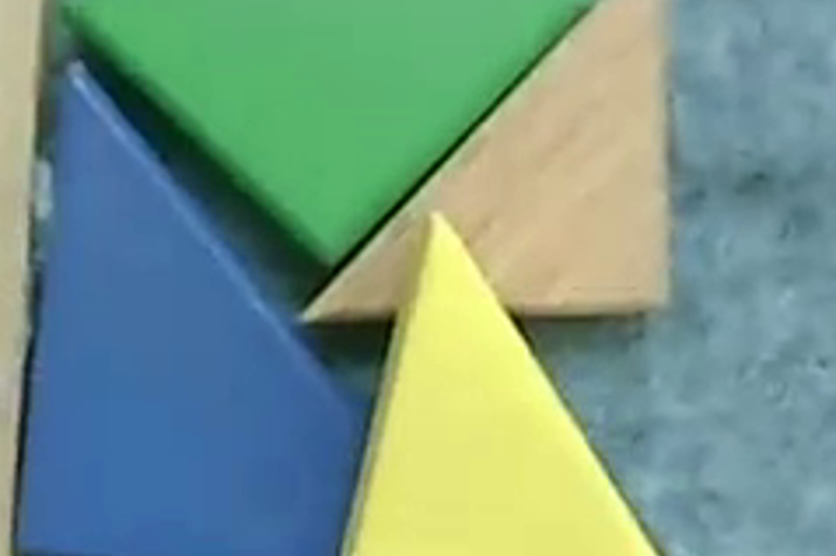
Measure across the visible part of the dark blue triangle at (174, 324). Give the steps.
Physical size: about 2.6 cm
Edge pixels: (38, 311), (306, 338)
Size in pixels = sqrt((306 - 38)^2 + (338 - 311)^2) = 269 px
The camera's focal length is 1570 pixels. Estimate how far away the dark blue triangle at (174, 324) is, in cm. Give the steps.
Depth = focal length * physical size / size in pixels = 1570 * 2.6 / 269 = 15.2 cm
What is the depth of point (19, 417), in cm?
15.7
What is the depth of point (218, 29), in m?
0.150
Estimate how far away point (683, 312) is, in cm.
15.6
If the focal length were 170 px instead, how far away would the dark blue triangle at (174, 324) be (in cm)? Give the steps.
Depth = focal length * physical size / size in pixels = 170 * 2.6 / 269 = 1.6 cm
